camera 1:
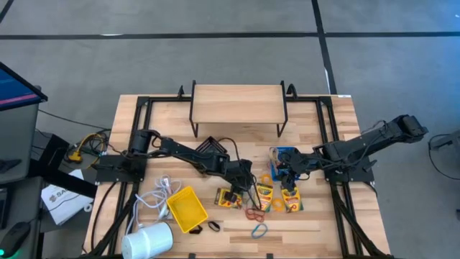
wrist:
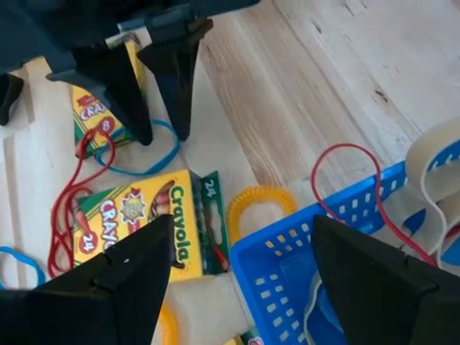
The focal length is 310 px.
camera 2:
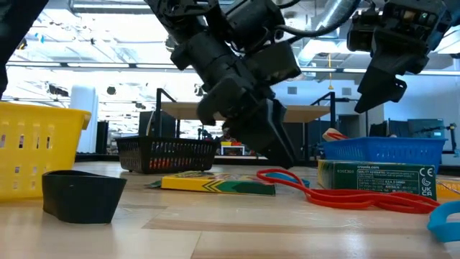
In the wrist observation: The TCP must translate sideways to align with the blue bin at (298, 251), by 1.7 inches to the right.
